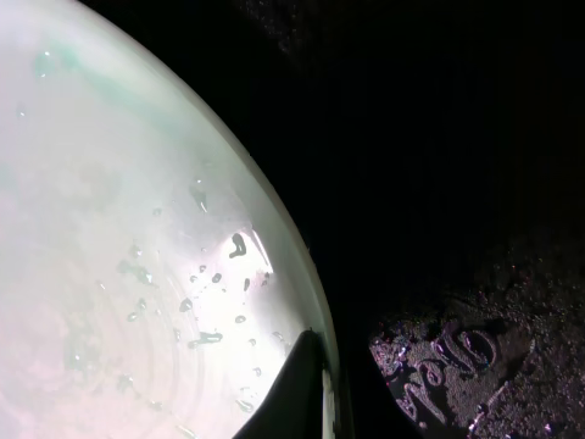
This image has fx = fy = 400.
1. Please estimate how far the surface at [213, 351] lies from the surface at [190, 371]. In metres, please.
0.010 metres.
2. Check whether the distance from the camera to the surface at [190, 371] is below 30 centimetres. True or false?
True.
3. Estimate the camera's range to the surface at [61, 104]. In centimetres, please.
9.8 centimetres.
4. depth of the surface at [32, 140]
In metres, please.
0.103 metres.
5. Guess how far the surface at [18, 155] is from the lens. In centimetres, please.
10.5 centimetres.
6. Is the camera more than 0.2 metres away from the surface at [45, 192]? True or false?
False.
